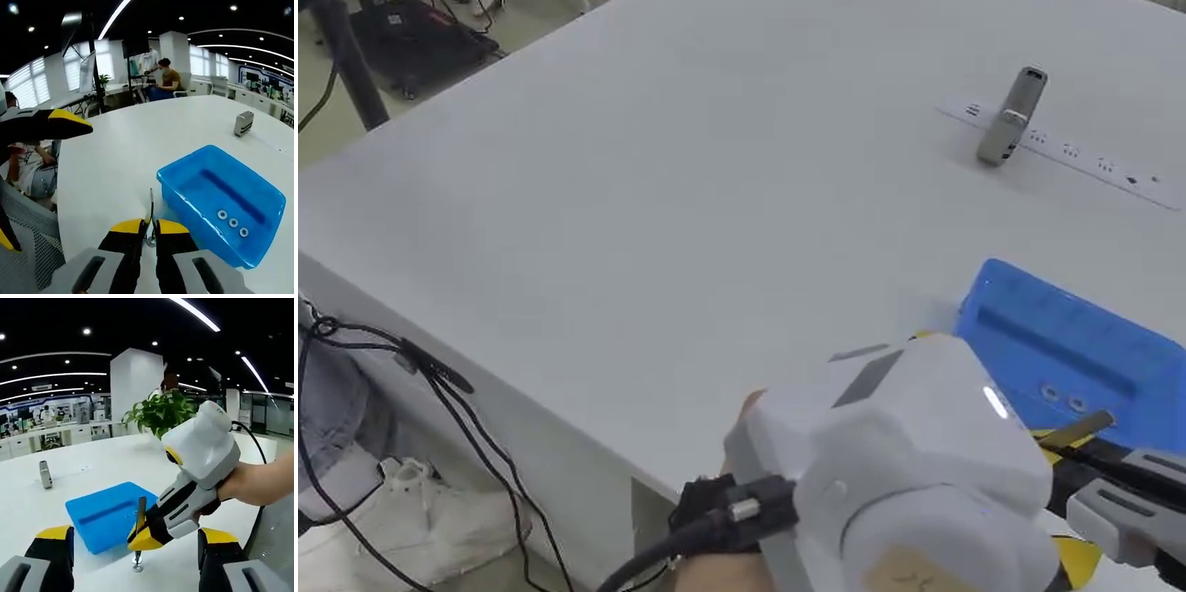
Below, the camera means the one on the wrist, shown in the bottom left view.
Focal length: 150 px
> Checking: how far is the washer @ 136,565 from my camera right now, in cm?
18.1 centimetres.
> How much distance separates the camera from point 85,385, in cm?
477.7 centimetres.
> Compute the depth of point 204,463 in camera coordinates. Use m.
0.137 metres.
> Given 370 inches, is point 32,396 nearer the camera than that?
Yes.
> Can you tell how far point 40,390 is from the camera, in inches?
163.0 inches.
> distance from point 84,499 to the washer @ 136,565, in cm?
17.3 centimetres.
